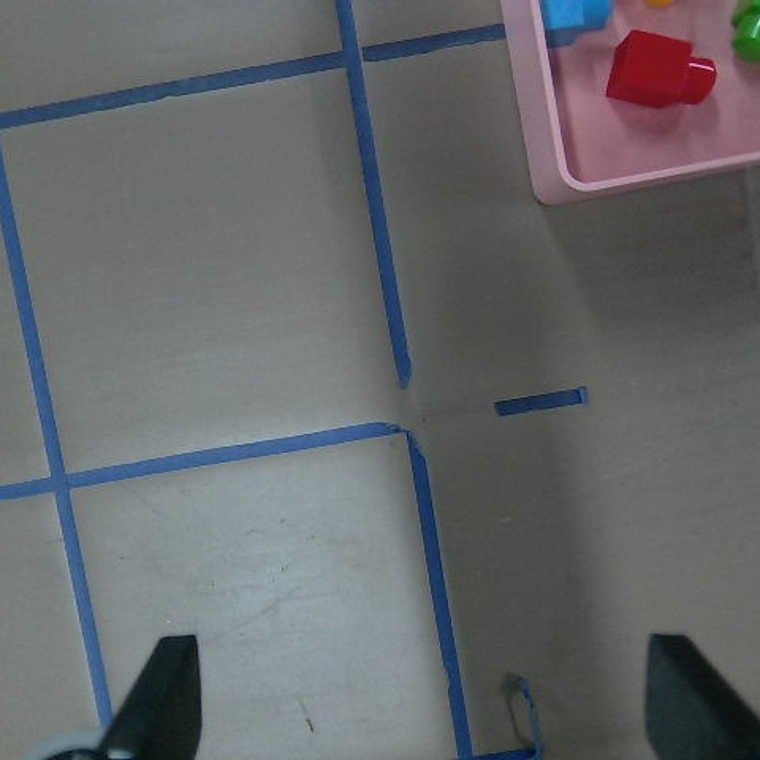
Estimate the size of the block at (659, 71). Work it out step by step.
True size ≈ 6.0 cm
Endpoints: (613, 61), (713, 84)
Size in the image = √((713 - 613)² + (84 - 61)²) = 103 px
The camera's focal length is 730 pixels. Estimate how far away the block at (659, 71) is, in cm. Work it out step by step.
Distance from the camera = focal length · true size / size in the image = 730 · 6.0 / 103 = 42.5 cm
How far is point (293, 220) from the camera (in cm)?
47.7
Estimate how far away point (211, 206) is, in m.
0.477
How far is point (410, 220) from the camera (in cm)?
47.5
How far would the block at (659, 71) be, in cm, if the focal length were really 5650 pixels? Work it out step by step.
Distance from the camera = focal length · true size / size in the image = 5650 · 6.0 / 103 = 329.1 cm
